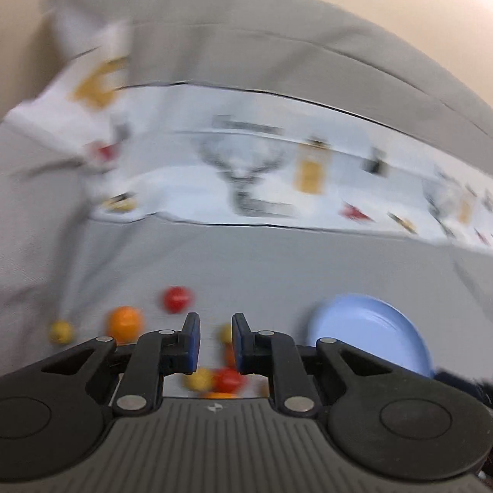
Query: Suppose the robot is aiming for the small yellow fruit at (61, 330) but is positioned above the red tomato at (177, 298) by mistake. To fix this, should it move right or left?
Result: Left
Query: If the arm on the image's left takes whichever of the two is further left, which does it take, the small yellow fruit at (61, 330) or the red tomato at (177, 298)?
Result: The small yellow fruit
